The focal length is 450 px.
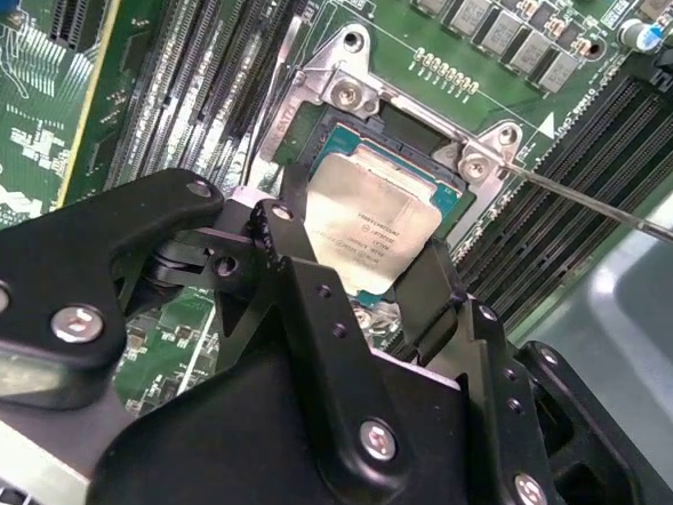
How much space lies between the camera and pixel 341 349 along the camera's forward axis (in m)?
0.077

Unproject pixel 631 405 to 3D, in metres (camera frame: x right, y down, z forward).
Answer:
(0.091, 0.047, 0.140)

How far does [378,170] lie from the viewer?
0.138 metres

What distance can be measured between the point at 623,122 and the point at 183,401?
0.148 meters

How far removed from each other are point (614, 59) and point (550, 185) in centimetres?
4.0

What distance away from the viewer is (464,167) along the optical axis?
0.459 ft

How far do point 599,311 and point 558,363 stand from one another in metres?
0.062

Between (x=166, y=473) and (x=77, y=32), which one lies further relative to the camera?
(x=77, y=32)

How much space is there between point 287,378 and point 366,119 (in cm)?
8.7

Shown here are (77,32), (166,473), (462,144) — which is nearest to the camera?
(166,473)

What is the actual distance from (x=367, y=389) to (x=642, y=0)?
130 mm

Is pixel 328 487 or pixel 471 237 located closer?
pixel 328 487

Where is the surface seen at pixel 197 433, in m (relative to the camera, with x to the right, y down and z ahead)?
(-0.019, 0.024, 0.061)

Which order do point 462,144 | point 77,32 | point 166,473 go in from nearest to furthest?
point 166,473
point 77,32
point 462,144

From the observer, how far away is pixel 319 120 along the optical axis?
0.447 ft

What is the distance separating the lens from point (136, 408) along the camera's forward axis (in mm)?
207

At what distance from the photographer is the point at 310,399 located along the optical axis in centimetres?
7.0

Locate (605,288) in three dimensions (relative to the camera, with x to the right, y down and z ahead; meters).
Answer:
(0.098, 0.013, 0.166)

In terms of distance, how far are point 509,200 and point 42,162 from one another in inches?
6.04

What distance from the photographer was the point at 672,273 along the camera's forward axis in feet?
0.481

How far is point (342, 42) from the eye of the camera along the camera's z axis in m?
0.125

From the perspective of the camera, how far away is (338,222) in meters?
0.146

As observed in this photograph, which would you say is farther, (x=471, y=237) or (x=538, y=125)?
(x=471, y=237)
